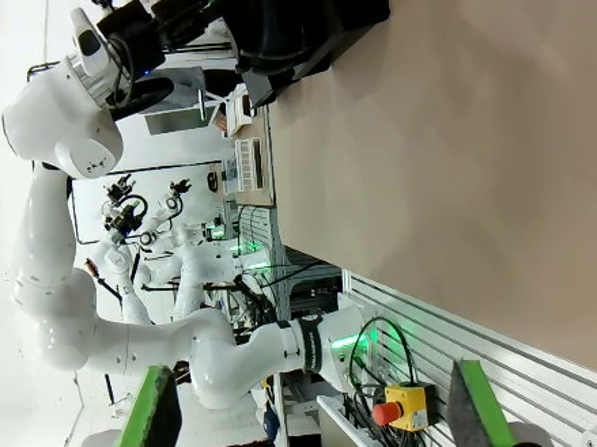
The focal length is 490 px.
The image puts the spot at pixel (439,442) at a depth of 30 in.
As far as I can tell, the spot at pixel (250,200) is 95 in from the camera.
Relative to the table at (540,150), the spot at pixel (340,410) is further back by 33 in.
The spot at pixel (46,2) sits 187 in from the camera.
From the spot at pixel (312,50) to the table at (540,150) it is 14 in.
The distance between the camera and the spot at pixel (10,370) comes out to 174 in.
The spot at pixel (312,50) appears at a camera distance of 24 in.
